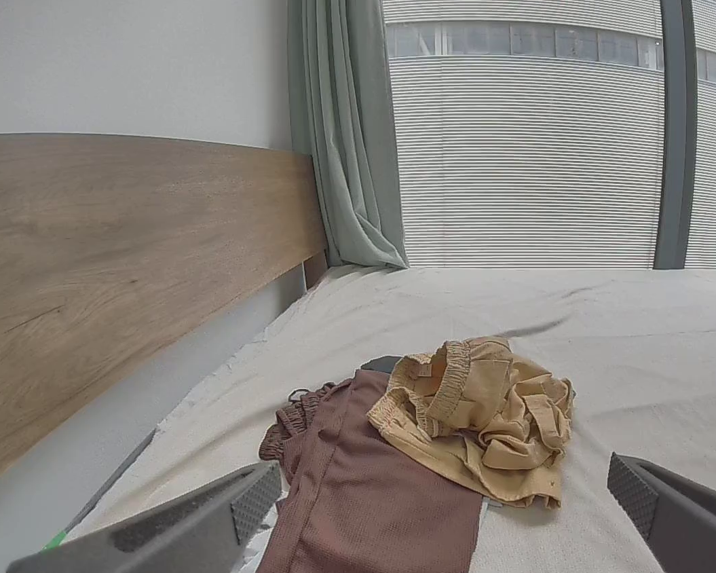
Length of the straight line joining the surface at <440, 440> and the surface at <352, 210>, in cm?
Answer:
105.5 cm
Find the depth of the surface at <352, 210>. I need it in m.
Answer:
1.354 m
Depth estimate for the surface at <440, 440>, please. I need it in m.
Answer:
0.433 m
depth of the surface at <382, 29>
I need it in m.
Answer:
1.195 m
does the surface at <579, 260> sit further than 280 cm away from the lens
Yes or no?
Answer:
no
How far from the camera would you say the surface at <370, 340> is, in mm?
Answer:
819 mm
